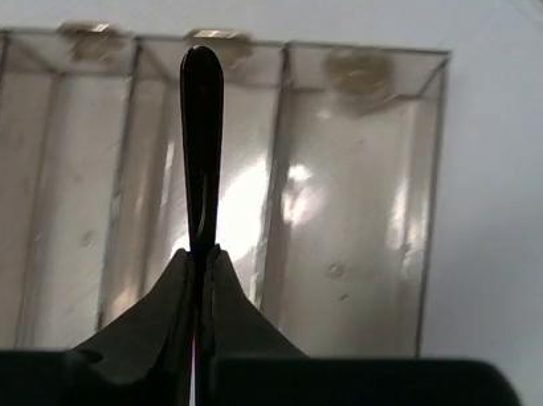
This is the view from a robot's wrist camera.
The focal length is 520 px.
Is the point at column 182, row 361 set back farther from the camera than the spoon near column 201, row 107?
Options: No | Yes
No
